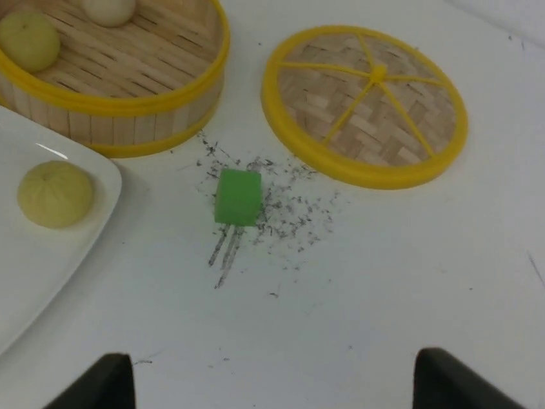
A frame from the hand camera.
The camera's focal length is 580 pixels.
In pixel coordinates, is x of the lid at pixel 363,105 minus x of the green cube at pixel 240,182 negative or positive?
Positive
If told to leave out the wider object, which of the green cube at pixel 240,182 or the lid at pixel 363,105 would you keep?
The green cube
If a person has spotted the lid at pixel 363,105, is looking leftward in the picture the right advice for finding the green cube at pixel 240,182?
Yes
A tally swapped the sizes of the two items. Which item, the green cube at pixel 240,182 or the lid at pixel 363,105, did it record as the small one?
The lid
